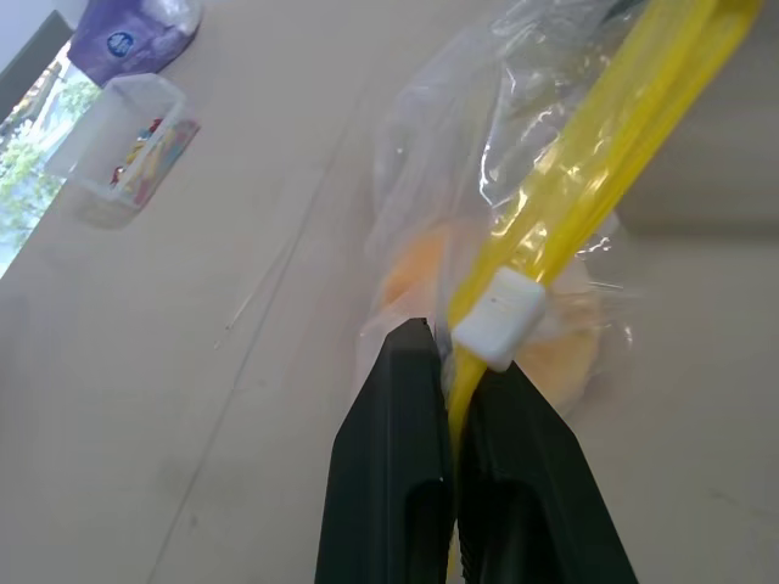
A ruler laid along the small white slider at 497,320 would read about 0.5 inches.
